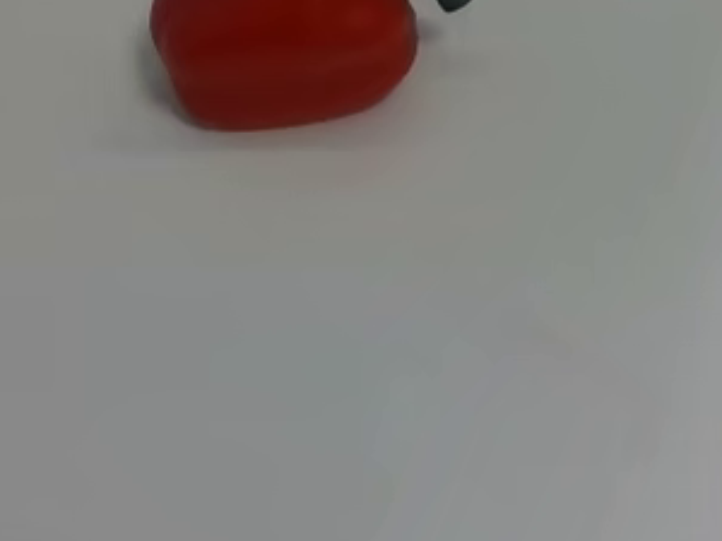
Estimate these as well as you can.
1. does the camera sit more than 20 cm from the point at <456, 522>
yes
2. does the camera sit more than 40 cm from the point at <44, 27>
yes
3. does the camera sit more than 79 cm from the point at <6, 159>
no
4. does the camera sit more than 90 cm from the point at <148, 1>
no
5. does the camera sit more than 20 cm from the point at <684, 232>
yes
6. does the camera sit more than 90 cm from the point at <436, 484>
no
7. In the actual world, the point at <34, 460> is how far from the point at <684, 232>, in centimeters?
21.1 cm
